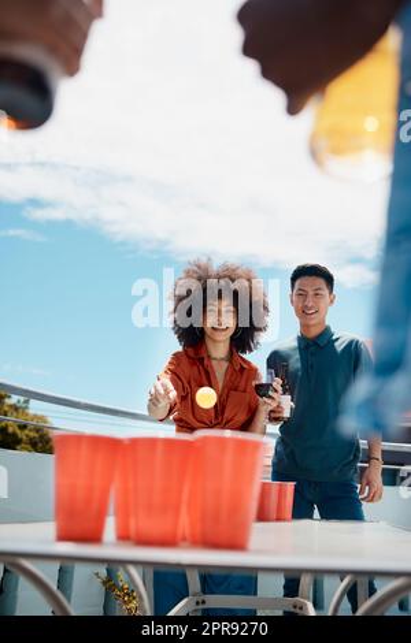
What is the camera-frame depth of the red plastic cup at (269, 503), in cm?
118.0
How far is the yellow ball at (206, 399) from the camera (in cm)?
215.0
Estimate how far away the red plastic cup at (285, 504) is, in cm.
122.9
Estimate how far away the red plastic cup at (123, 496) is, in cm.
70.1
